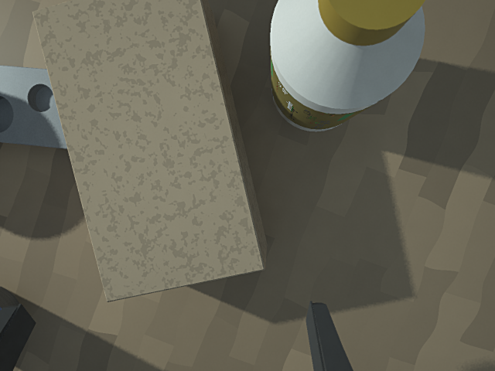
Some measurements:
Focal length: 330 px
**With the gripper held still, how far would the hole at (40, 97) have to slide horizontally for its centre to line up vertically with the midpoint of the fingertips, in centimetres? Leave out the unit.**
15.7

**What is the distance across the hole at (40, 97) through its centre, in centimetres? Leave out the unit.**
1.9

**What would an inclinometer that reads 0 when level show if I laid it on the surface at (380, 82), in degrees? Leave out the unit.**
56

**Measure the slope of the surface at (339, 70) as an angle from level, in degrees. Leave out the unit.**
56

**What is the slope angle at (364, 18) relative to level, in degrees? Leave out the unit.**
0

